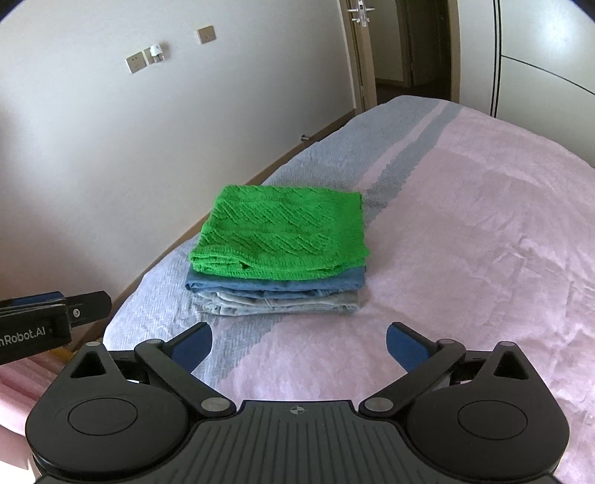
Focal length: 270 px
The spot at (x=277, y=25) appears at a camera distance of 124.8 cm.
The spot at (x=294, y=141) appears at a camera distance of 191.1 cm.
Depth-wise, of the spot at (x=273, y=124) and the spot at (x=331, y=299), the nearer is the spot at (x=331, y=299).
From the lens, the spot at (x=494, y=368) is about 6.1 cm away.
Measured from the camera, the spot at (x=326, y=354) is 39.8 cm away.
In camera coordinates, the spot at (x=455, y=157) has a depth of 64.9 cm.
